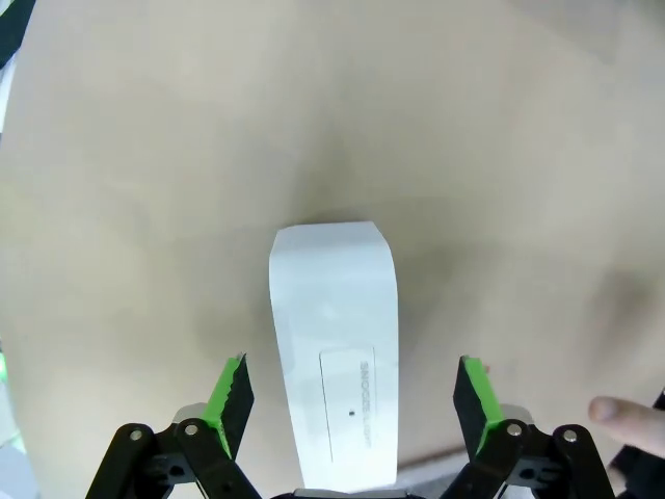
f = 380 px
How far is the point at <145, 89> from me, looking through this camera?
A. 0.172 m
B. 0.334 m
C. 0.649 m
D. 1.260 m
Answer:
A
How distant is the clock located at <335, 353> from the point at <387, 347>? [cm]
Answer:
2.0 cm
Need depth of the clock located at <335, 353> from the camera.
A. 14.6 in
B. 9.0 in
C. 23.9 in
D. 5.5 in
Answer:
D
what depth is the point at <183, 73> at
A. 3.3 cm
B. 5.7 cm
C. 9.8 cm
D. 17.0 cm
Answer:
D
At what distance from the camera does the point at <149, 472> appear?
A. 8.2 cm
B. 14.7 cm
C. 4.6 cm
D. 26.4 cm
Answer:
A
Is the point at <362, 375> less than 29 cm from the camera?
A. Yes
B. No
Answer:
A
